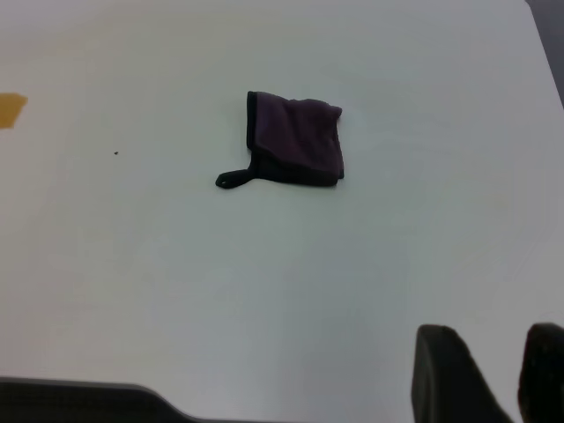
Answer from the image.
(1) From where this photo was taken, how far away is the point at column 229, row 169 in centimetres? Number only.
Solution: 58.1
(2) How far would I have to move to get from the point at column 418, row 231 to the point at column 458, row 24 in a straight line in centimetres? Number only.
Solution: 34.5
(3) What distance is the point at column 458, row 24 from the camera at in centimetres? Number only.
Solution: 73.5
(4) what is distance between the point at column 157, row 13 and the point at column 229, row 169
I need it in centimetres. Number only.
Solution: 27.2
